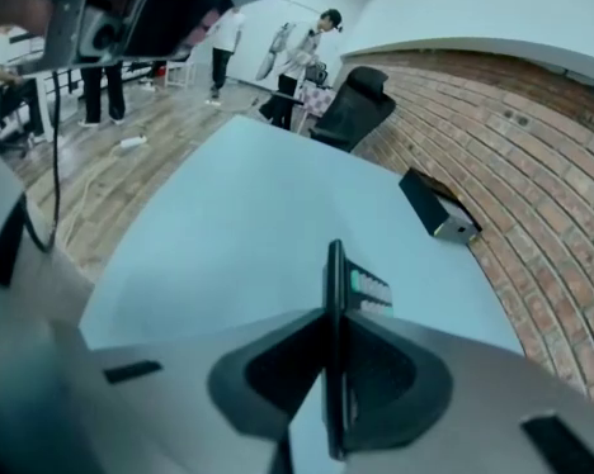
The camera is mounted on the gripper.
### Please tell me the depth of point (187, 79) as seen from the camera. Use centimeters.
256.2 cm

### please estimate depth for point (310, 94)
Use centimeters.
161.8 cm

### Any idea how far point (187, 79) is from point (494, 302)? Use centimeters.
443.5 cm

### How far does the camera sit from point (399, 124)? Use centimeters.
92.8 cm

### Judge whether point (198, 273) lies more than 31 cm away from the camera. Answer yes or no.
no

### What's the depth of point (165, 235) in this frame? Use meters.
0.234 m

